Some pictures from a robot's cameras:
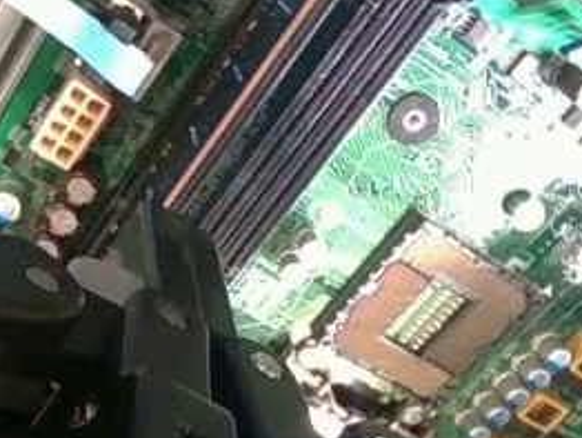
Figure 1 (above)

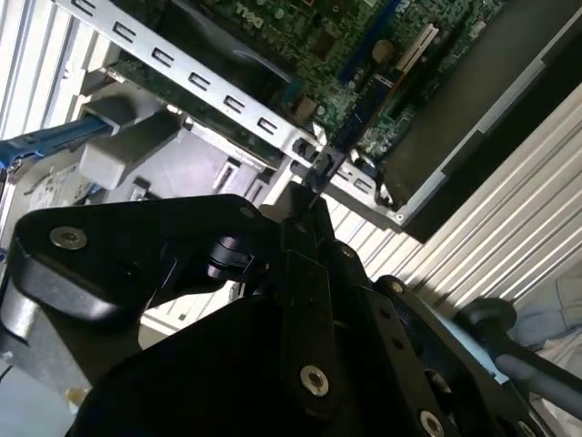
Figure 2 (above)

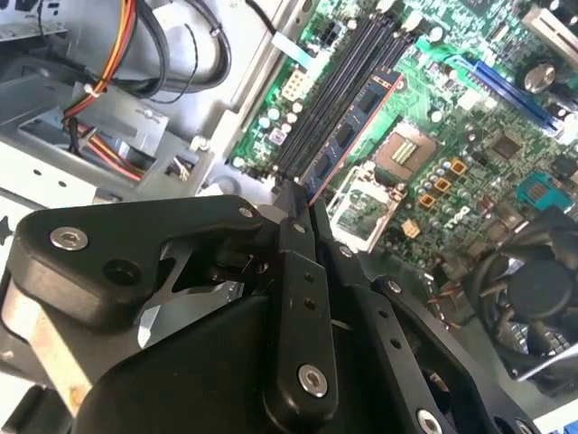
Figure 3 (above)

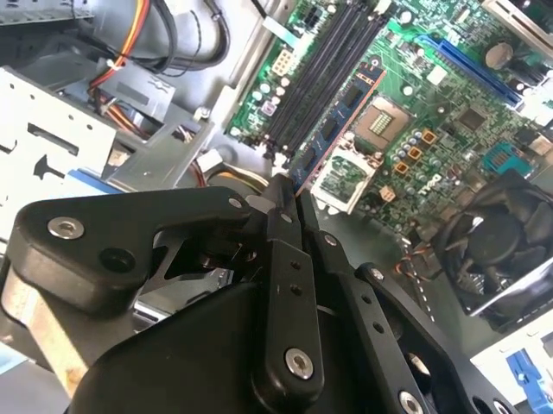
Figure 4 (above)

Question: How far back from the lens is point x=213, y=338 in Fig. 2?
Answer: Around 2.8in.

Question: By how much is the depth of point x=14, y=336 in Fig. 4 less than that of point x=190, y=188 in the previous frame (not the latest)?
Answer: 6.7in.

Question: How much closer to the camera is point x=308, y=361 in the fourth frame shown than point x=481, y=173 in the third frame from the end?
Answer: 6.0in.

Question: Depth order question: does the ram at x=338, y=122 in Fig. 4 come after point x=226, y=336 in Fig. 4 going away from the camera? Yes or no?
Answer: Yes.

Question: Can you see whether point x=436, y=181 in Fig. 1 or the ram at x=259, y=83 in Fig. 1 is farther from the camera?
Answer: Point x=436, y=181 in Fig. 1.

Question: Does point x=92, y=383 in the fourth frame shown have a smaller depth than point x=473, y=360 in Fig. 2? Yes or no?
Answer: Yes.

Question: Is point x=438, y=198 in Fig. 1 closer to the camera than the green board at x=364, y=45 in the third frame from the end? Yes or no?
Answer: Yes.

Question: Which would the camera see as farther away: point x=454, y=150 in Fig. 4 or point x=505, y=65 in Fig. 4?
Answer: Point x=454, y=150 in Fig. 4.

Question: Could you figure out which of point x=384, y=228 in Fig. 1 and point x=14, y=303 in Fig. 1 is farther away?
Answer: Point x=384, y=228 in Fig. 1.

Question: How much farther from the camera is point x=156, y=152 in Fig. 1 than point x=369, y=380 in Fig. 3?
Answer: 4.7in.

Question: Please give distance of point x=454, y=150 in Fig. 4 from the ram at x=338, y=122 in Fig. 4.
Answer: Around 9.1in.

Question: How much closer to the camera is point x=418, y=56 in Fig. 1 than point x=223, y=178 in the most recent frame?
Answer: 6.6in.

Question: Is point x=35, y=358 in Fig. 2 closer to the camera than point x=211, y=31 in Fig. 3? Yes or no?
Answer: Yes.

